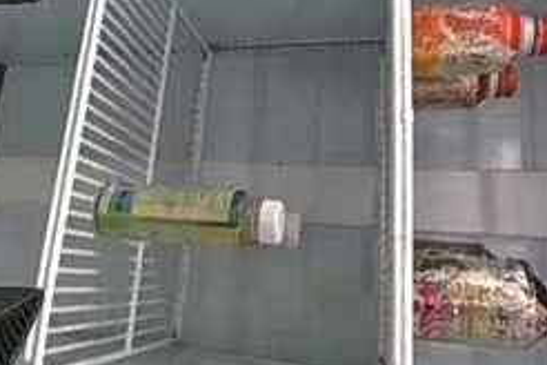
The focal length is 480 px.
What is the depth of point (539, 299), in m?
0.356
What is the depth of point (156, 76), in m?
0.624
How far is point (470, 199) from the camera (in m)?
0.644
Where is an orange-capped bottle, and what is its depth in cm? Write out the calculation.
Position in the image: (472, 38)
Edges: (486, 7), (486, 72)
Span in the image = 72 - 7 = 65 px
Actual span ~ 5.7 cm
Depth = focal length * actual span / span in the image = 480 * 5.7 / 65 = 42.1 cm
